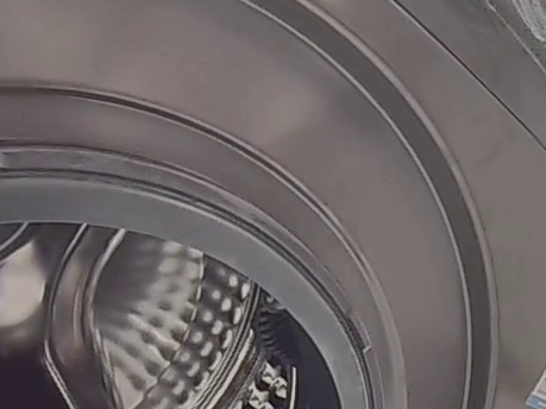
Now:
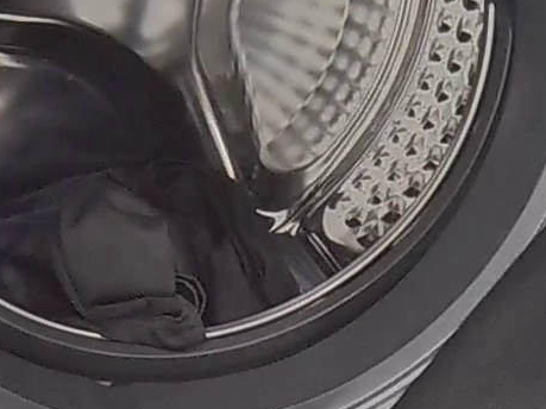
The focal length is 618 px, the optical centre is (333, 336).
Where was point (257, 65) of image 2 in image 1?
[113, 341]
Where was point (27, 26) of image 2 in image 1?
out of view
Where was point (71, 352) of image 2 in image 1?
out of view
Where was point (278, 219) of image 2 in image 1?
out of view
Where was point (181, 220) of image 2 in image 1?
out of view
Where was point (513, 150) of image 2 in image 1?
out of view
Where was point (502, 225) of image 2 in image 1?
out of view
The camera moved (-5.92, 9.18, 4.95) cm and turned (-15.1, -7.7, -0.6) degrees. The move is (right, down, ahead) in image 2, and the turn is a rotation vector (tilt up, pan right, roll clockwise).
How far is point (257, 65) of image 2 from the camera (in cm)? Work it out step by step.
In image 1: (113, 341)
Lens distortion: too large to triangulate
Estimated depth ≈ 48.3 cm
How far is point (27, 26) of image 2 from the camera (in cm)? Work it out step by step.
In image 1: out of view, so can't triangulate
Estimated depth ≈ 38.7 cm
